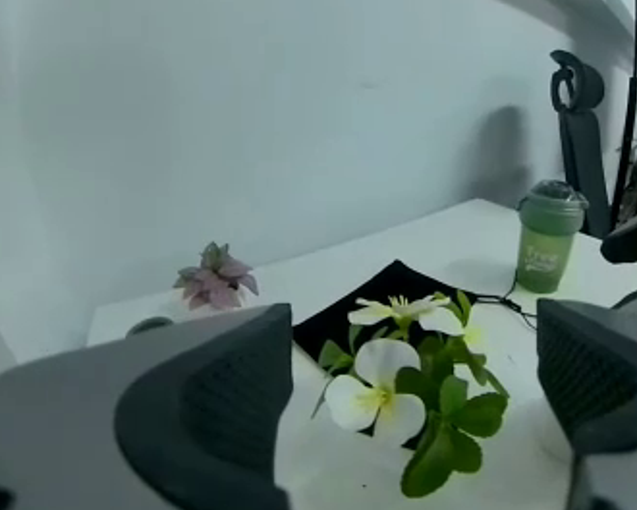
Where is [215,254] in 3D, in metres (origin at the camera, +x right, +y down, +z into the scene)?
(-0.125, 0.002, 0.375)

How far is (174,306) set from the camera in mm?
435

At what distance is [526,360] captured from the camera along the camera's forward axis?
10.49 inches

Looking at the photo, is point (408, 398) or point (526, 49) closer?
point (408, 398)

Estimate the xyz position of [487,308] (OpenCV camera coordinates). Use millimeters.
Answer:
(210, 80, 345)

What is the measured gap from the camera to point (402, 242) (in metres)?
0.52

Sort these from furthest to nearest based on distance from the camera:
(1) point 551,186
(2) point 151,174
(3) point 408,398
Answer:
1. (2) point 151,174
2. (1) point 551,186
3. (3) point 408,398

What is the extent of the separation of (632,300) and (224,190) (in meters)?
0.52

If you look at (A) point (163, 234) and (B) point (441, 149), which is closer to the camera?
(A) point (163, 234)

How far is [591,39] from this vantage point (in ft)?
2.42

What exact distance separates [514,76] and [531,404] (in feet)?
2.94

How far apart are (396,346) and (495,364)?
19.5cm

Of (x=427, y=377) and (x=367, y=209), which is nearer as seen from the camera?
(x=427, y=377)

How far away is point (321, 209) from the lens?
0.58 metres

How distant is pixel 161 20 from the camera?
0.33m

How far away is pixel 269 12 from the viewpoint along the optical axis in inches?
14.78

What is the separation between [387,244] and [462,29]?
1.839ft

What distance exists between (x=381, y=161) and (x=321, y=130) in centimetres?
15.5

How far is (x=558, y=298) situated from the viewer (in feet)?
1.05

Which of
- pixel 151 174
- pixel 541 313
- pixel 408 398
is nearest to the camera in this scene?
pixel 541 313

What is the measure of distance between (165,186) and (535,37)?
113.3 centimetres

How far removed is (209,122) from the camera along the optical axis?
0.43 m

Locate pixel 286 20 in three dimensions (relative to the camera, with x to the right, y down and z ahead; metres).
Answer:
(-0.079, -0.370, 0.390)
